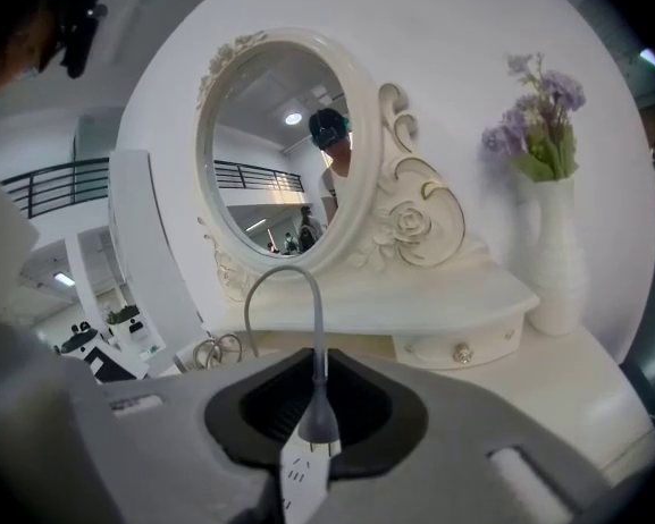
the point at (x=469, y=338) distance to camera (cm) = 15.8
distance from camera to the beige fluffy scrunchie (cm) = No beige fluffy scrunchie in view.
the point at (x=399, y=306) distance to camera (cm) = 23.2
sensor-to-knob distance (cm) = 16.9
